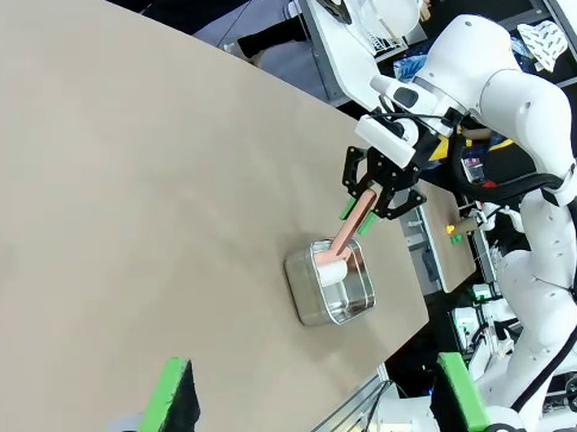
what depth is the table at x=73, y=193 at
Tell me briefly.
368 mm from the camera.
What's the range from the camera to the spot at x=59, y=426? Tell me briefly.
Looks like 274 mm.
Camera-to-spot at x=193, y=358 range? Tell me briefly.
Close to 420 mm.
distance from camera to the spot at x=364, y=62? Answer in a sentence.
Its depth is about 1609 mm.
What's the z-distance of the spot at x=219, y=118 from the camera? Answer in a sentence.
It's 613 mm away.
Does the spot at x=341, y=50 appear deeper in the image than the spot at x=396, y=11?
no
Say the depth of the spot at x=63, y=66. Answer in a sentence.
The spot at x=63, y=66 sits about 397 mm away.
